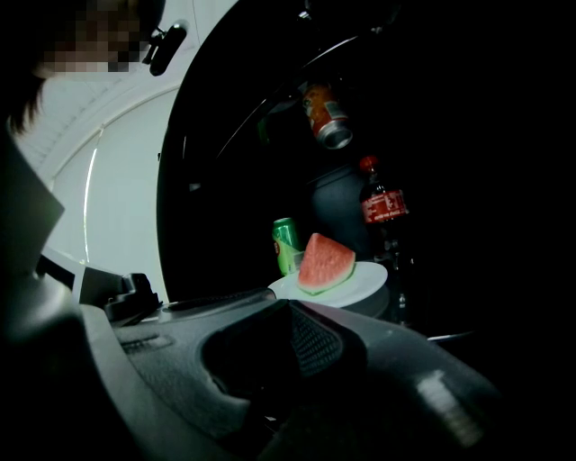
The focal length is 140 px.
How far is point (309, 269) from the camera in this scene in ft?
0.513

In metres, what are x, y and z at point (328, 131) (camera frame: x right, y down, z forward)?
(0.050, -0.128, 0.150)

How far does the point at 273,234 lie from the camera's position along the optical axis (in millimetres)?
255

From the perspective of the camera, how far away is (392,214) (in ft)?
0.432

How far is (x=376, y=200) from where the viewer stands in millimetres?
141

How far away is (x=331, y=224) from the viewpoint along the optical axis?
283 millimetres

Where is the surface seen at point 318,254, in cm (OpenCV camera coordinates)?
(3.5, 2.9, 15.8)

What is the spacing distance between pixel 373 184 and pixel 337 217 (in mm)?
129

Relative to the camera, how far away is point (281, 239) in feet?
0.806

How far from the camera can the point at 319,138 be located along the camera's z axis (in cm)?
16.0

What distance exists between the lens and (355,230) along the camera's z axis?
25.4cm

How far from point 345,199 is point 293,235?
12.7 cm

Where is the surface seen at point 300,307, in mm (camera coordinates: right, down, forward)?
(8, 57, 92)

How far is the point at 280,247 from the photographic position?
0.799ft
